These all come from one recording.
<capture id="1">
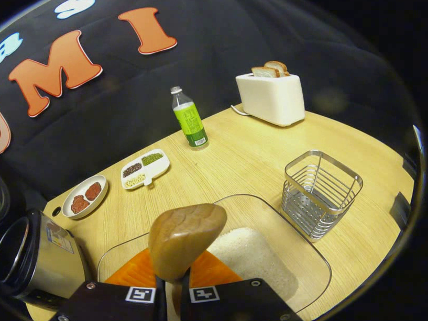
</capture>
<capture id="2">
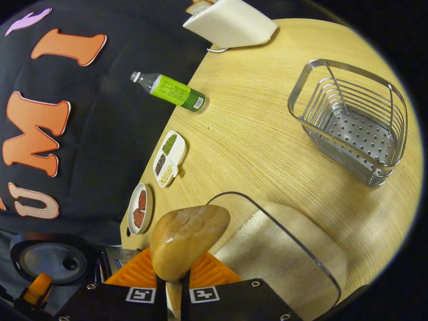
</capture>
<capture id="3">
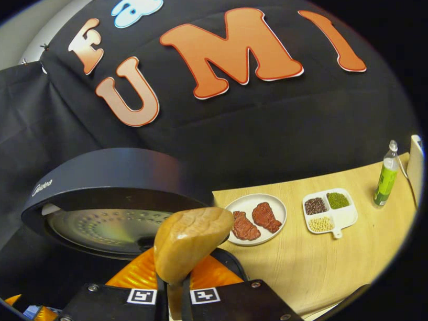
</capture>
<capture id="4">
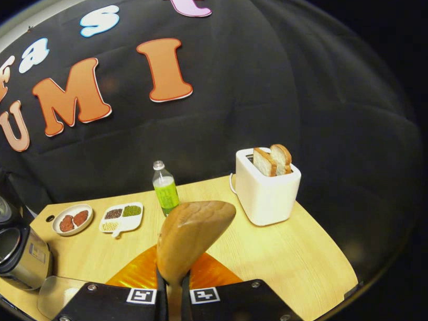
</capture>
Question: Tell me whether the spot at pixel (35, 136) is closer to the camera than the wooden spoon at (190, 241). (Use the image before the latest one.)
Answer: no

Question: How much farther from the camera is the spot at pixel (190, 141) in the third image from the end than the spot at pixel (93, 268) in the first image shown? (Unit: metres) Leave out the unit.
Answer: 0.237

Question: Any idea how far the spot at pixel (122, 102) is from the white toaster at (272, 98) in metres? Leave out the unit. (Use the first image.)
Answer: 0.514

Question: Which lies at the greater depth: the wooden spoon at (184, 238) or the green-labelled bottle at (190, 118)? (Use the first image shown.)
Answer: green-labelled bottle

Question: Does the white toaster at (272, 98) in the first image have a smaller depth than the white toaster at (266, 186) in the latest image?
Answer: no

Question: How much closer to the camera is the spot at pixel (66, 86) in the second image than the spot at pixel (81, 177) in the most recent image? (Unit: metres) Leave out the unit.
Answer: 0.219

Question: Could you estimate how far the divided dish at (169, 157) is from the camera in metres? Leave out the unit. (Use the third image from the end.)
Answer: 0.478

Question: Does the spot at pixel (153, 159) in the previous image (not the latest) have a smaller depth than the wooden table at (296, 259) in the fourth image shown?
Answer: yes

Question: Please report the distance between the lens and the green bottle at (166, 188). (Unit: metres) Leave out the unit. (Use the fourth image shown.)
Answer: 0.421

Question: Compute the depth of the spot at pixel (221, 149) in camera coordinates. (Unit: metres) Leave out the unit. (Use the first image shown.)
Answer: 0.454

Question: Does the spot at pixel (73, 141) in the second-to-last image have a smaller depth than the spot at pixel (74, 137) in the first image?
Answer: no

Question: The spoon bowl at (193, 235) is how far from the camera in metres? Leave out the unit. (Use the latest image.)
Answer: 0.077

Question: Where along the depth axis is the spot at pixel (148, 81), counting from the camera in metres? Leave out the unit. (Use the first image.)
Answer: 0.536

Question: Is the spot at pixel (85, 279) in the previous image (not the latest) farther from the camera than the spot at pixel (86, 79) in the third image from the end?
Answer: yes

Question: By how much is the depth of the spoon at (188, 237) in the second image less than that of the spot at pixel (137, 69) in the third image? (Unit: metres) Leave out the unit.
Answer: 0.403

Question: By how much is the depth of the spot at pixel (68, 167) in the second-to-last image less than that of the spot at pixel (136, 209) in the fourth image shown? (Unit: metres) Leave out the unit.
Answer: 0.437

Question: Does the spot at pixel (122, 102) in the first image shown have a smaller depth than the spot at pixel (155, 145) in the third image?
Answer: yes

